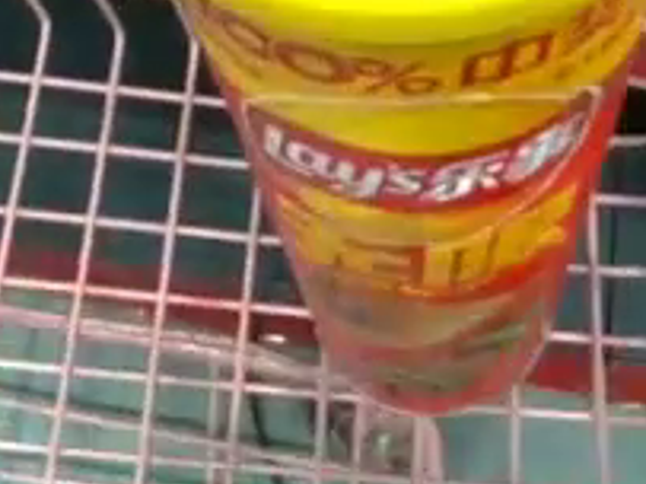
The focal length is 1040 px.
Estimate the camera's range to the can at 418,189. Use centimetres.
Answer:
approximately 14.0 centimetres
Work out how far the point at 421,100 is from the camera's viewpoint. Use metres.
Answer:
approximately 0.118 metres
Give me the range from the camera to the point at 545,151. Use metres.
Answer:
approximately 0.140 metres
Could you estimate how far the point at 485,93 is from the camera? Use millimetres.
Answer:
approximately 118 millimetres
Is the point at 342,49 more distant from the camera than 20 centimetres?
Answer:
no
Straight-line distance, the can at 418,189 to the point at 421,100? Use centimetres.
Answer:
approximately 2.4 centimetres
